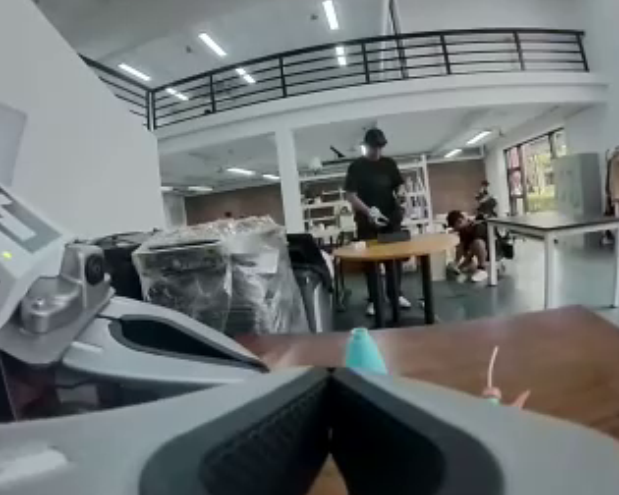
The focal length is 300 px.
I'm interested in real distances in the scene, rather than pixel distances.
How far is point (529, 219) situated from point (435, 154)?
3861 millimetres

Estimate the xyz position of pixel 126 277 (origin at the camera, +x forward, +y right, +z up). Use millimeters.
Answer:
(1363, -901, -162)

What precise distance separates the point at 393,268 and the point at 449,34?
12.010ft

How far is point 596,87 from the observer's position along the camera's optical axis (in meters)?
2.919

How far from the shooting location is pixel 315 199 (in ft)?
14.135

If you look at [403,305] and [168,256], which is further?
[403,305]

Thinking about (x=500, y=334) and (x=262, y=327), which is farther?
(x=262, y=327)

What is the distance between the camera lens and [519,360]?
500 mm

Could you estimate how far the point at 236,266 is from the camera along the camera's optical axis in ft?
3.336

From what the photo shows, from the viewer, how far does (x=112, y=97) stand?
2066 mm

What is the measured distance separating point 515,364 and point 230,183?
6.134 m

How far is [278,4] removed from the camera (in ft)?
14.221

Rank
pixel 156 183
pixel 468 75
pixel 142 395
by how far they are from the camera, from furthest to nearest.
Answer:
pixel 468 75 > pixel 156 183 > pixel 142 395

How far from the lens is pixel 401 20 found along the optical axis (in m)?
3.718

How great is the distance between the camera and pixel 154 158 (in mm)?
2679

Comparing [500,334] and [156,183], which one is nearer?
[500,334]

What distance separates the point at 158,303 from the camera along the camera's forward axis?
3.224 ft

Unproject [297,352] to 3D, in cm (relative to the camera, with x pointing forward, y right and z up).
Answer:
(69.8, -3.0, -25.1)

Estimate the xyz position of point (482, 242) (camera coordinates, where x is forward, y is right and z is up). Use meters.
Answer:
(3.138, 2.010, 0.029)

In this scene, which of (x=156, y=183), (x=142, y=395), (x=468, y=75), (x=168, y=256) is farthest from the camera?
(x=468, y=75)

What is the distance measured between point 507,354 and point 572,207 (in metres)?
5.165

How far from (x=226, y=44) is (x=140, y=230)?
4984 millimetres

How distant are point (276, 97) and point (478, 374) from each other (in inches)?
176.43
